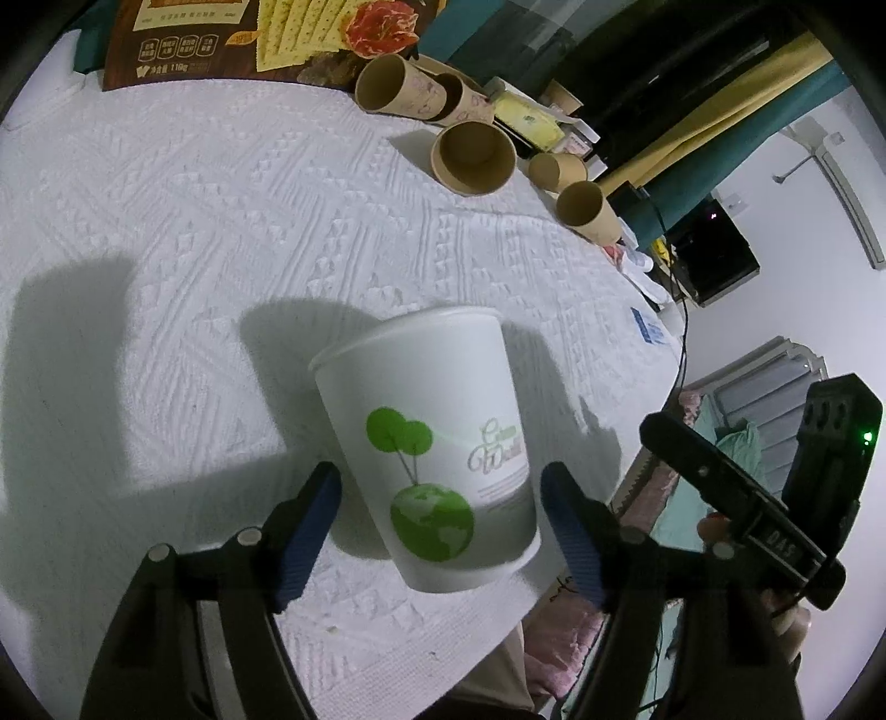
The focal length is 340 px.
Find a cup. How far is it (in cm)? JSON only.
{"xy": [420, 401], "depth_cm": 9.1}
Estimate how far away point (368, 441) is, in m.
0.10
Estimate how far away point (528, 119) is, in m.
0.39
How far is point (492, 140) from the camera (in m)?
0.25
